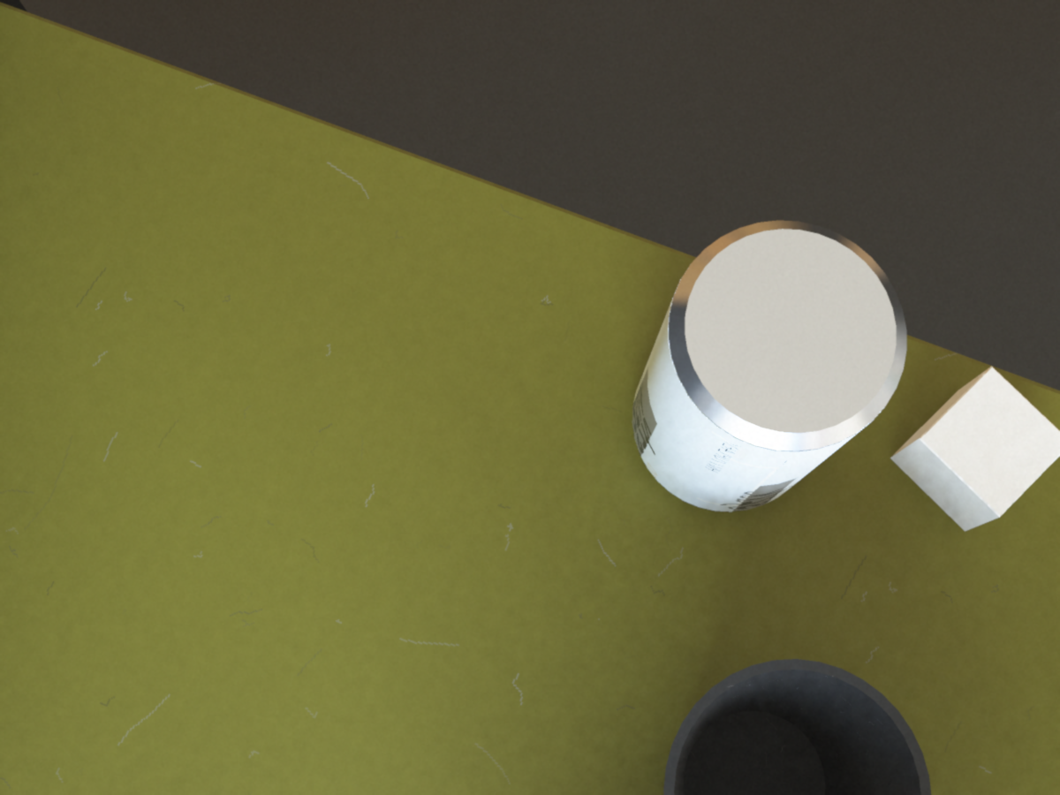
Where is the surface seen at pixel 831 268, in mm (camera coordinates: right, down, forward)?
(83, -35, 382)

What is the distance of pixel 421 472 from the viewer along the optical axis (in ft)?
1.61

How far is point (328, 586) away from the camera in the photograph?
481 millimetres

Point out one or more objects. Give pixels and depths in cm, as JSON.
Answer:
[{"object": "block", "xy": [980, 450], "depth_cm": 45.9}]

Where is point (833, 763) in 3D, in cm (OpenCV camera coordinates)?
(10.0, 12.1, 45.7)

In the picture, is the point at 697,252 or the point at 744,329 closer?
the point at 744,329

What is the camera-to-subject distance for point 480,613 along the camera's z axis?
18.90 inches

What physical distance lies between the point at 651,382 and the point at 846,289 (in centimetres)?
7.2

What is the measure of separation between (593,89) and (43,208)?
85.4 centimetres

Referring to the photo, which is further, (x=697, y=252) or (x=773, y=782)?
(x=697, y=252)

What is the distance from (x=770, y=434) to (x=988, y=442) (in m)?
0.12

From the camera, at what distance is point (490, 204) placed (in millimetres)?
514

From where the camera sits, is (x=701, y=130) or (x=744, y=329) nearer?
(x=744, y=329)

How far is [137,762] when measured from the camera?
1.532 ft

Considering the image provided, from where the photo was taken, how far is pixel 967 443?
1.507ft

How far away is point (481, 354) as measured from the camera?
0.50 m

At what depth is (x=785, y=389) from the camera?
0.37m

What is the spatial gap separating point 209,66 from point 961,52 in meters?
0.71
